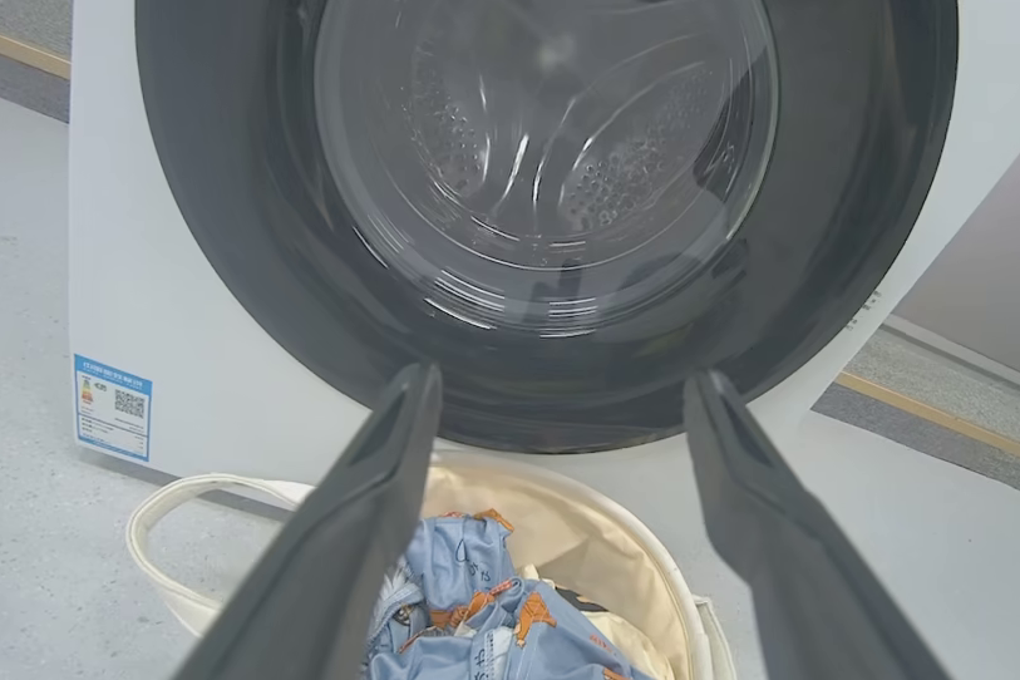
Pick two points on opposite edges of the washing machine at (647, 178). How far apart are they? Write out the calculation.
Actual size ≈ 62.6 cm
Edge pixels: (70, 178), (996, 178)
Apparent size = 996 − 70 = 926 px
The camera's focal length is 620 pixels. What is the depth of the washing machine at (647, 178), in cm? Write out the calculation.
Depth = focal length × actual size / apparent size = 620 × 62.6 / 926 = 41.9 cm
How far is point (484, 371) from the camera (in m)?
0.47
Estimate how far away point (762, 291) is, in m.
0.43
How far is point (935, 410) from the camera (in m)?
1.36
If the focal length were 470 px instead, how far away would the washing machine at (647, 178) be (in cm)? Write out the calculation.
Depth = focal length × actual size / apparent size = 470 × 62.6 / 926 = 31.8 cm
